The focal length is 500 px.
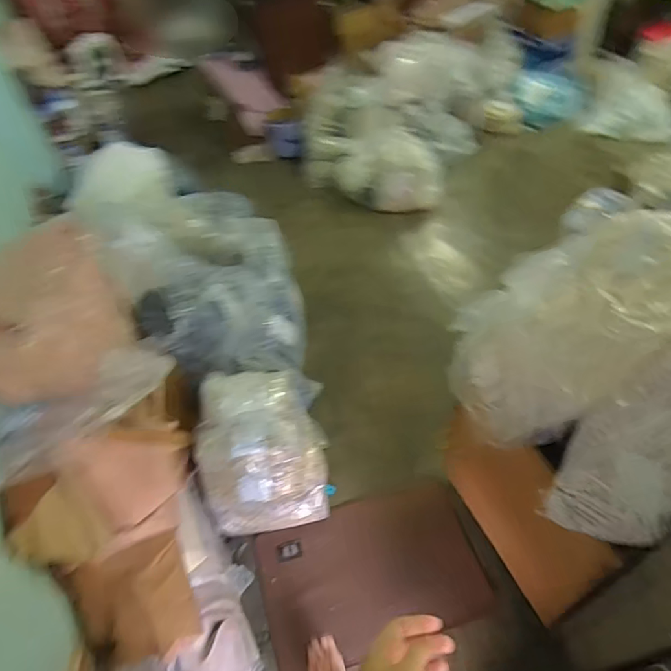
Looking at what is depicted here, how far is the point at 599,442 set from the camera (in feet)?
2.548

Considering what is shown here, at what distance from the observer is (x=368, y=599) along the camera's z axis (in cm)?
132.8

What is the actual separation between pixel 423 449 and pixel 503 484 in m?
0.376

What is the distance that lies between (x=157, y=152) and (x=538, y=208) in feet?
5.371

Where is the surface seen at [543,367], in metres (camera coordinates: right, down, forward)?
(0.347, 0.054, 0.837)

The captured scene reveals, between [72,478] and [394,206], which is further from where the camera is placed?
[394,206]

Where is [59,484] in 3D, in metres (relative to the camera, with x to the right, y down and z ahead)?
(-0.585, 0.316, 1.061)

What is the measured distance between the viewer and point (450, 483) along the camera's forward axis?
1.431m

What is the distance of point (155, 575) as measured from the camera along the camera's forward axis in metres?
1.164

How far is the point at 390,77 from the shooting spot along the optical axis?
2.613m

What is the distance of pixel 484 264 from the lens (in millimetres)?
1970

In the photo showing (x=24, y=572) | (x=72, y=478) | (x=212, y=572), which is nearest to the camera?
(x=24, y=572)

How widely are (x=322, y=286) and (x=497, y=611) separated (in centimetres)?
117.2

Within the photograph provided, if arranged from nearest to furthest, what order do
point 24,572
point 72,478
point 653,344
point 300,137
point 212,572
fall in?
point 653,344 → point 24,572 → point 72,478 → point 212,572 → point 300,137

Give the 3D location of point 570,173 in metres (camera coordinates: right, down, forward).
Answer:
(1.074, -0.740, 2.285)

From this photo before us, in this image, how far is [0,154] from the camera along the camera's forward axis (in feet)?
5.474

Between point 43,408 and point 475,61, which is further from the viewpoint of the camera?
point 475,61

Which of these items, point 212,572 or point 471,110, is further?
point 471,110

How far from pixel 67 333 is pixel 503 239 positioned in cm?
166.5

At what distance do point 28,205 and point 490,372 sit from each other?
1746 millimetres

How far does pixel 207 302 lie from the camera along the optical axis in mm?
1443

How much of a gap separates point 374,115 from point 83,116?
140.8cm

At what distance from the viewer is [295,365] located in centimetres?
161.7
